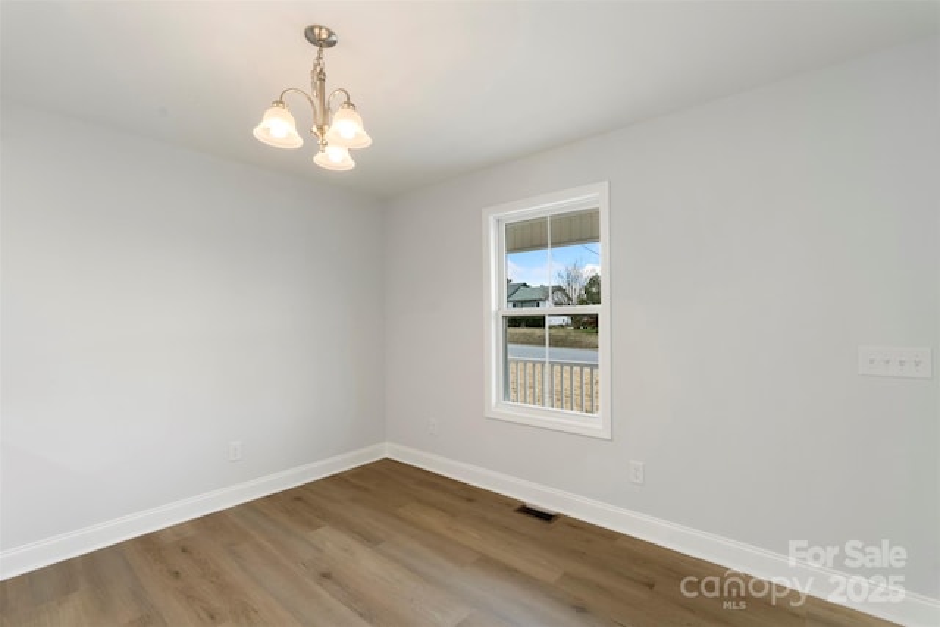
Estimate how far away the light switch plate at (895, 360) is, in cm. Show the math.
Edges: (857, 360), (932, 363)
Actual size ≈ 32.7 cm
Apparent size = √((932 - 857)² + (363 - 360)²) = 75 px
Focal length ≈ 420 px
Distance from the camera = focal length · actual size / apparent size = 420 · 32.7 / 75 = 183.1 cm
